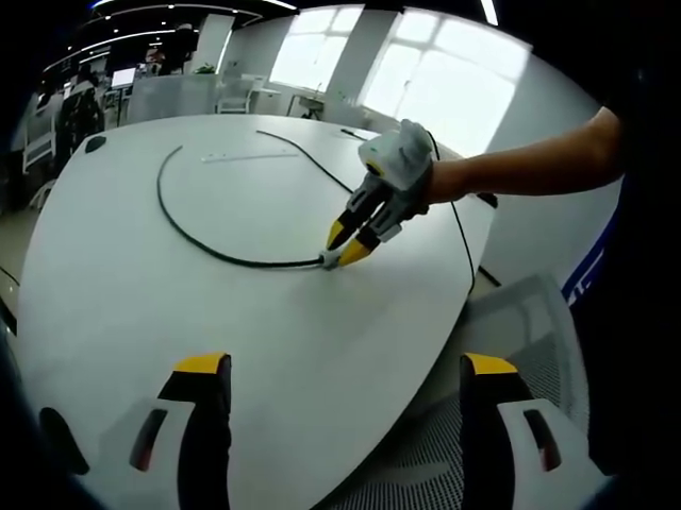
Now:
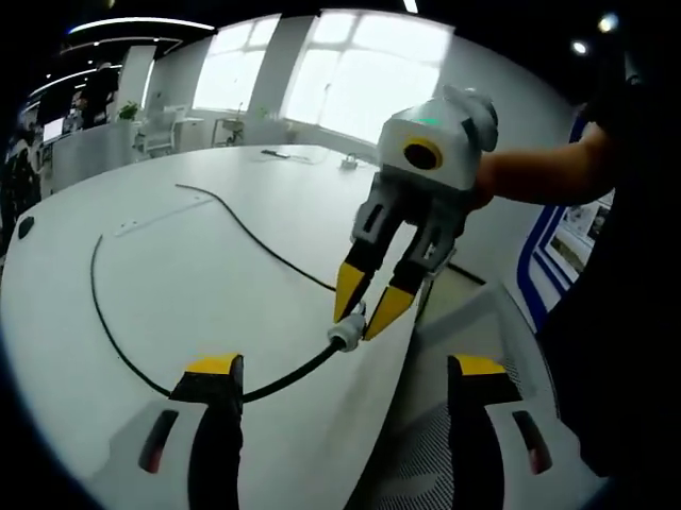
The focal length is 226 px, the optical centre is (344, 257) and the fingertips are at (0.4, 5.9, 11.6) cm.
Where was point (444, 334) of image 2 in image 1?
[490, 309]
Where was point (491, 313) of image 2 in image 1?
[536, 295]
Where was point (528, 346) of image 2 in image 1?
[566, 323]
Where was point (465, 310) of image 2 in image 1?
[511, 290]
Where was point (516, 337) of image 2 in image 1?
[557, 316]
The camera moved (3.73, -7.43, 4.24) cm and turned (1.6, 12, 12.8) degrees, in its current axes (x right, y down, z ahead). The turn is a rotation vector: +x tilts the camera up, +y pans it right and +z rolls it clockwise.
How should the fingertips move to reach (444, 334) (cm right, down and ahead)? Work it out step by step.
Match in image 1: (490, 309)
Lens distortion: too large to triangulate
Depth by eye: about 31.6 cm
Right of the camera: about 15.7 cm
Down from the camera: about 12.1 cm
Offset = (right, down, depth) - fingertips = (15.7, 12.1, 31.6) - (0.4, 5.9, 11.6) = (15.3, 6.2, 20.0) cm
Between the fingers? no
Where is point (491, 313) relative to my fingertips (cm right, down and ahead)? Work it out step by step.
Match in image 1: (536, 295)
Lens distortion: too large to triangulate
Depth by eye: about 26.4 cm
Right of the camera: about 20.8 cm
Down from the camera: about 8.0 cm
Offset = (right, down, depth) - fingertips = (20.8, 8.0, 26.4) - (0.4, 5.9, 11.6) = (20.4, 2.1, 14.8) cm
Between the fingers? no
